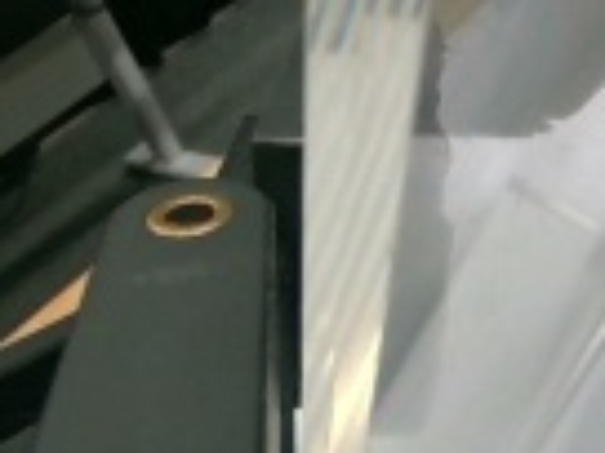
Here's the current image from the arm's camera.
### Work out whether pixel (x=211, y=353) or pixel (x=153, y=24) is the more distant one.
pixel (x=153, y=24)

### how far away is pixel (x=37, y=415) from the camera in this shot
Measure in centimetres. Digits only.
8.2

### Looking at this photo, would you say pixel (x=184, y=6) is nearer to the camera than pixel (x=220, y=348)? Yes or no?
No

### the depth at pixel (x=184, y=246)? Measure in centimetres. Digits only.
7.8

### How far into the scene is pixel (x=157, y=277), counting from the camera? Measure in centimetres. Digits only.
7.5

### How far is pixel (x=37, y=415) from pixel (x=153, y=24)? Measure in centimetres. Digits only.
257.3

